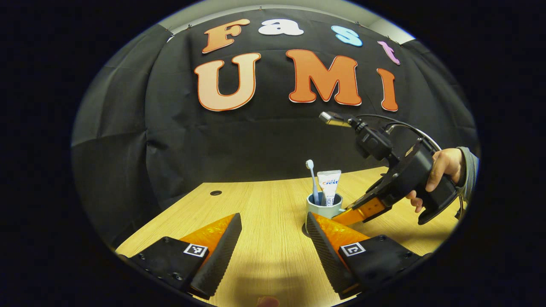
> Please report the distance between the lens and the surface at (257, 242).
274 millimetres from the camera.
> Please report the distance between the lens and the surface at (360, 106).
540 millimetres from the camera.
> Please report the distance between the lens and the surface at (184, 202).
467 millimetres from the camera.
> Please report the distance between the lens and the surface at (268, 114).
568 millimetres from the camera.
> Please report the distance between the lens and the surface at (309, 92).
526 millimetres from the camera.
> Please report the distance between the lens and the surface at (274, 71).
495 millimetres from the camera.
